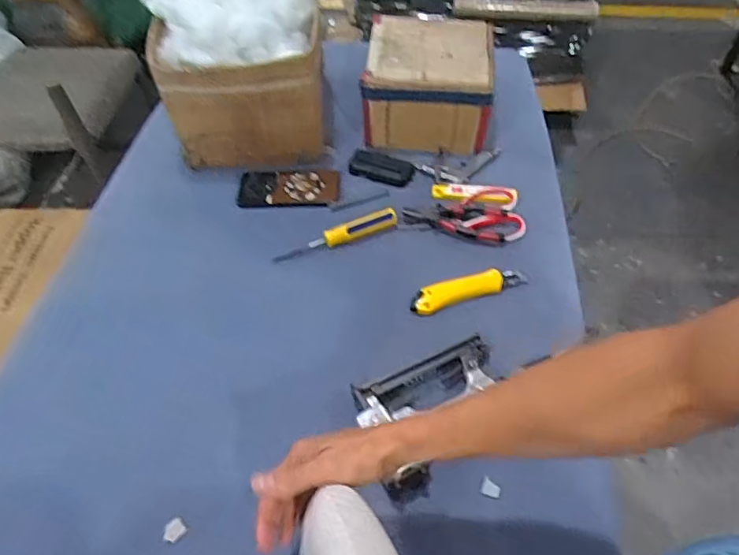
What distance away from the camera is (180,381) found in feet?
2.145

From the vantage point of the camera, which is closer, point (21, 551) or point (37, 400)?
point (21, 551)

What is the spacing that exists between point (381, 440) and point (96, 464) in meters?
0.363

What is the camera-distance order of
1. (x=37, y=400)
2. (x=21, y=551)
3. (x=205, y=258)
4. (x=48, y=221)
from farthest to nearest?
1. (x=48, y=221)
2. (x=205, y=258)
3. (x=37, y=400)
4. (x=21, y=551)

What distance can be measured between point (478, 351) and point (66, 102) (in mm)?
1393

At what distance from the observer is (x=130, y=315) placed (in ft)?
2.297

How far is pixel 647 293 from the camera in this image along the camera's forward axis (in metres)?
1.706

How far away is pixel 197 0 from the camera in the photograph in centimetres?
81.2

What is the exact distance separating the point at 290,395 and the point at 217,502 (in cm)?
14.4

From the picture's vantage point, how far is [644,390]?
1.181 feet

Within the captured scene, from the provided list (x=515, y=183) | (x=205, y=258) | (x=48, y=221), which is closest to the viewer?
(x=205, y=258)

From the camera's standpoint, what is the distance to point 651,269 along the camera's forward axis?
5.685ft

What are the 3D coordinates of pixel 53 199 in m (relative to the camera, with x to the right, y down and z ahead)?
(-1.228, -0.301, 2.063)

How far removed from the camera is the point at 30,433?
62.0 centimetres

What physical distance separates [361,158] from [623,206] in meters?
1.322

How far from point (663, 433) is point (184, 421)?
502mm

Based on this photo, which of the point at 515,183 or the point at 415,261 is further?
the point at 515,183

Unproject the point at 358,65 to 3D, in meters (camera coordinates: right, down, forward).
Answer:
(-0.022, -0.440, 1.104)

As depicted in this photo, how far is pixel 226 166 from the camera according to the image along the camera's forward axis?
3.022 feet

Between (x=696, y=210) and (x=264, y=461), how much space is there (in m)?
1.770

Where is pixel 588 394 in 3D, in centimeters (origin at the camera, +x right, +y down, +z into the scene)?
(15.6, 8.3, 37.8)

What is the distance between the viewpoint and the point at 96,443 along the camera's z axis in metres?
0.614
